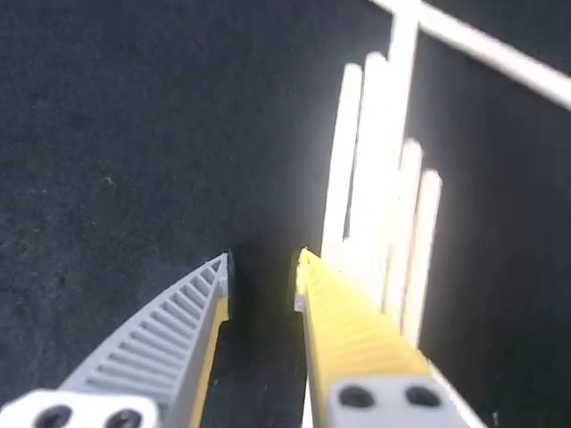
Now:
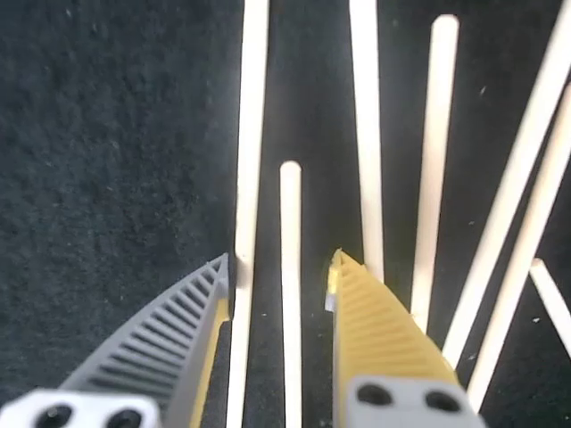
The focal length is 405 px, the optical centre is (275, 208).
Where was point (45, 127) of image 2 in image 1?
[54, 159]
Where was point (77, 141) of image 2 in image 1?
[78, 176]
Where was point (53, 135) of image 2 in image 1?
[59, 168]
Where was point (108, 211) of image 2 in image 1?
[84, 246]
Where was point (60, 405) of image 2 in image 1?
on the gripper
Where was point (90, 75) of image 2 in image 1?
[108, 123]
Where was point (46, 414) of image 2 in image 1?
on the gripper
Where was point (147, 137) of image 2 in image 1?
[142, 183]
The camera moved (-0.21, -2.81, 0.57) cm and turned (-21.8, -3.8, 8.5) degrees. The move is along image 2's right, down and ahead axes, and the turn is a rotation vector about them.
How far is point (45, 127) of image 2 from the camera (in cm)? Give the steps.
Same point in image 1: (54, 159)
Lens distortion: small
Corrected for the turn = (54, 159) rotated by (21.8, 3.8, -8.5) degrees = (49, 28)
Disparity in y = 28 - 127 = -99 px
Pixels from centre = 28 - 208 = -180 px
Depth = (focal length * move down - pixels from centre * move ahead) / disparity = (405 * (-2.81) - (-180) * 0.57) / (-99) = (-1138.05 - (-102.6)) / (-99) = -1035.45 / (-99) = 10.5 cm
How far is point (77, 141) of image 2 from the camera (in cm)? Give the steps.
Same point in image 1: (78, 176)
Lens distortion: small
Corrected for the turn = (78, 176) rotated by (21.8, 3.8, -8.5) degrees = (79, 43)
Disparity in y = 43 - 141 = -98 px
Pixels from centre = 43 - 208 = -165 px
Depth = (focal length * move down - pixels from centre * move ahead) / disparity = (405 * (-2.81) - (-165) * 0.57) / (-98) = (-1138.05 - (-94.05)) / (-98) = -1044 / (-98) = 10.7 cm
